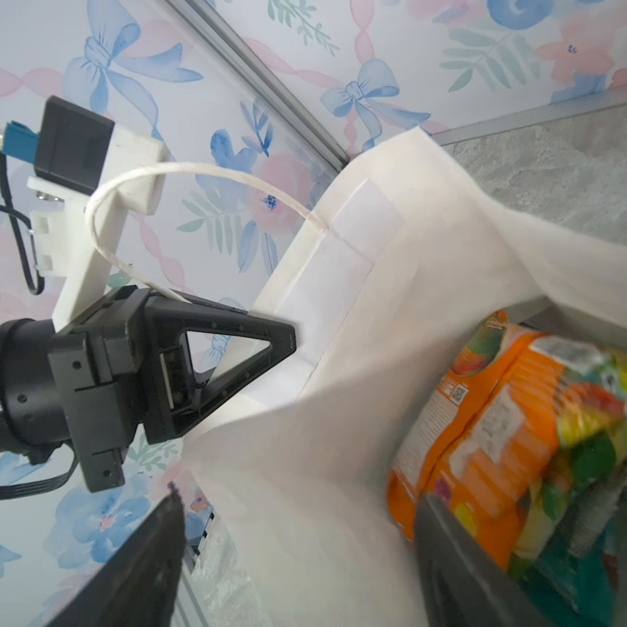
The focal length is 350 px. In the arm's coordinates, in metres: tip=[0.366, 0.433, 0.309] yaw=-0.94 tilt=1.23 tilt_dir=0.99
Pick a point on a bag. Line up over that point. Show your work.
Bag: pixel (422, 257)
Where the gripper would land: (512, 543)
Offset right in the picture ≈ 0.021 m, ignoring height (the point only appears left of the landing spot because of the viewpoint)
Offset up in the picture ≈ 0.131 m
Picture right, in the arm's axes = (cos(yaw), sin(yaw)) = (cos(-0.94), sin(-0.94)) = (0.590, -0.808)
Picture up, in the arm's axes = (-sin(yaw), cos(yaw)) = (0.808, 0.590)
Move = offset right · picture right + offset up · picture up = 0.021 · (0.590, -0.808) + 0.131 · (0.808, 0.590) = (0.118, 0.060) m
Target = tip + move = (0.366, 0.433) + (0.118, 0.060) = (0.484, 0.493) m
Length of the move = √(0.118² + 0.060²) = 0.132 m
Lined up already (within 0.02 m)? 0.132 ≥ 0.02, so no
